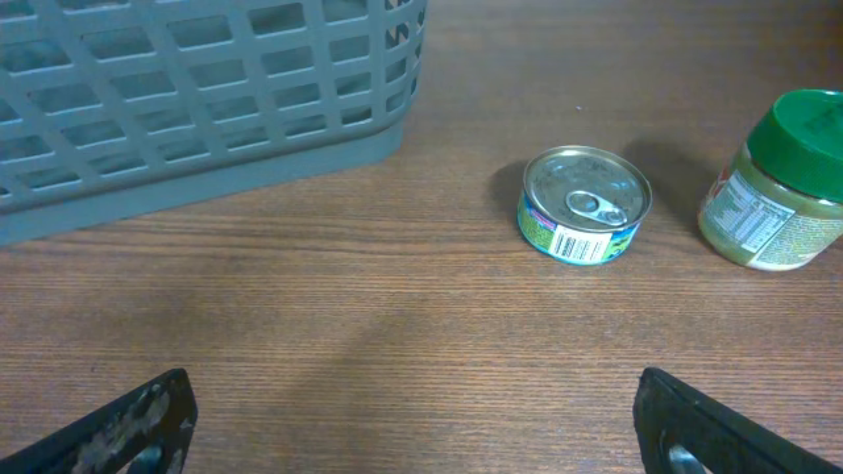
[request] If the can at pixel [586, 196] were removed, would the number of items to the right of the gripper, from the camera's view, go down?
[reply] yes
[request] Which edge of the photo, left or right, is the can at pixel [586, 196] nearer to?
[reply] right
